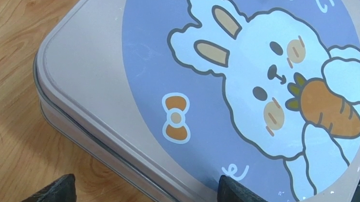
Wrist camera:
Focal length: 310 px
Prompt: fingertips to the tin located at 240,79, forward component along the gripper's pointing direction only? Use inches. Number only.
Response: 2.2

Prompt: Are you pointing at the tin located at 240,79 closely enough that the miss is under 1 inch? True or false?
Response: False

